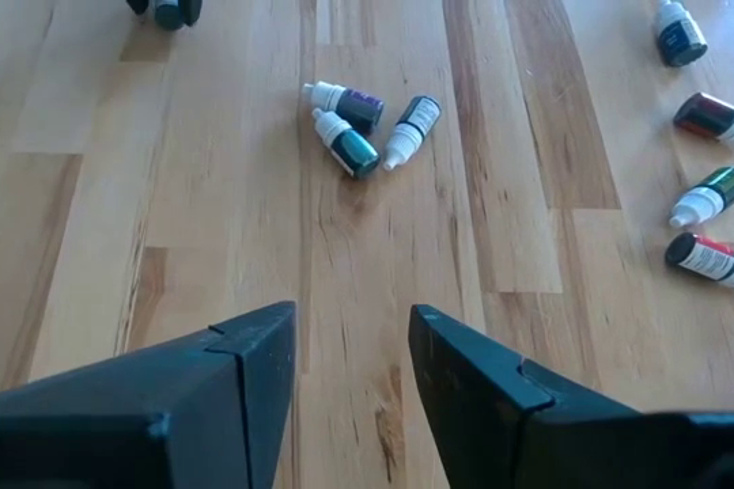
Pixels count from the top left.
Query: am i left of the bottle at (x=422, y=114)
Answer yes or no.
Result: yes
Query: Fingertips: closer than 40cm to the white cap at (x=699, y=205)? Answer yes or no.
Result: yes
Query: How far forward along the approach axis does the bottle at (x=422, y=114) sit relative to the gripper's fingertips (cm)?
Result: 16.4cm
